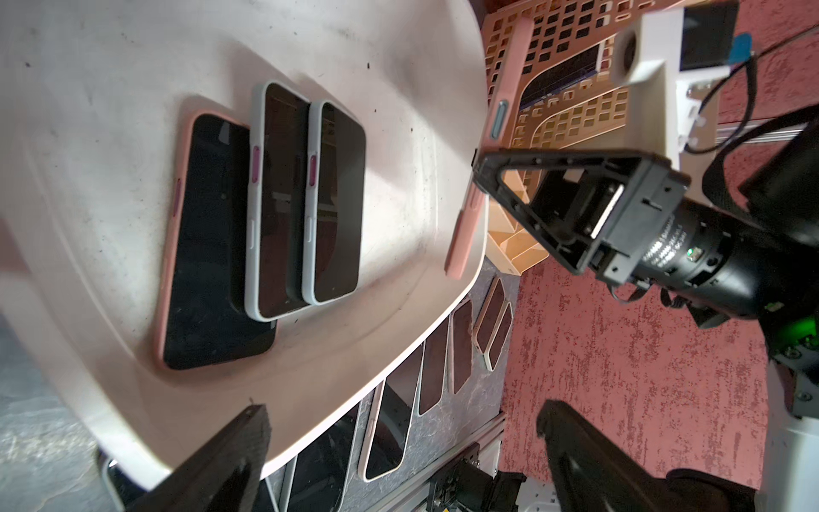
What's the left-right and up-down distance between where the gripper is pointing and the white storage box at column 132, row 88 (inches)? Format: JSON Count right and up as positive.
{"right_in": -5.7, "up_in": 3.6}
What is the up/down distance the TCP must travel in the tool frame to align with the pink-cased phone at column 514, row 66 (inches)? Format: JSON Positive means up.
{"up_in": 4.1}
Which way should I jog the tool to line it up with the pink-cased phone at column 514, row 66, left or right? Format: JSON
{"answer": "right"}
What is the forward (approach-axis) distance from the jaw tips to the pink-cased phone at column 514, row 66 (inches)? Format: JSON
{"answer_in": 5.4}
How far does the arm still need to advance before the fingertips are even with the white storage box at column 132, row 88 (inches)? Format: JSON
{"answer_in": 4.3}
